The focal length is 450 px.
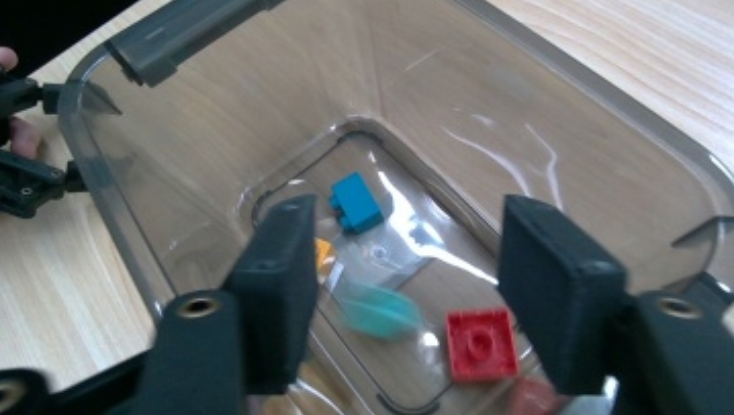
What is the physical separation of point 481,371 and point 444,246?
76 millimetres

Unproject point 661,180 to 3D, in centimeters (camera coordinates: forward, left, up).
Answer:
(14.6, -9.8, 0.9)

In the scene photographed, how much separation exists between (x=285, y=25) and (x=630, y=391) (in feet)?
0.788

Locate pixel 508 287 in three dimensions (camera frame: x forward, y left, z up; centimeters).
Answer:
(9.7, -3.1, -1.7)

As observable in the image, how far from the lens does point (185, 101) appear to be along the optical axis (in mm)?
241

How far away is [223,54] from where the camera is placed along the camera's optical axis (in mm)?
239

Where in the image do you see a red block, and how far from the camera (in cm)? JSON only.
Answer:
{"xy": [483, 344], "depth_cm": 22.4}

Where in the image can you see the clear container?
(598, 111)

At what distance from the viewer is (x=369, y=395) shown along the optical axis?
23.9cm

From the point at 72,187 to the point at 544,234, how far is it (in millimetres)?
312

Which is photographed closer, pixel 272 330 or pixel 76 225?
pixel 272 330

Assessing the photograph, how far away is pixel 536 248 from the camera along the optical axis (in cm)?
8.3

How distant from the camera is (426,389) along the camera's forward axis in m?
0.235

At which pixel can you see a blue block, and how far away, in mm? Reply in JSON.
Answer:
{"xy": [358, 203], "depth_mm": 269}

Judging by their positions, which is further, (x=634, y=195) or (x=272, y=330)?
(x=634, y=195)

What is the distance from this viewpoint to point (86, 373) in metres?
0.272

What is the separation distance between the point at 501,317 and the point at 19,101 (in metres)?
0.359

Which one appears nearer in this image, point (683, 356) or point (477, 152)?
point (683, 356)

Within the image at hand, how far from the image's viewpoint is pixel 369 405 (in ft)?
0.777

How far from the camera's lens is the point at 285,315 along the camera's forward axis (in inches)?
2.99
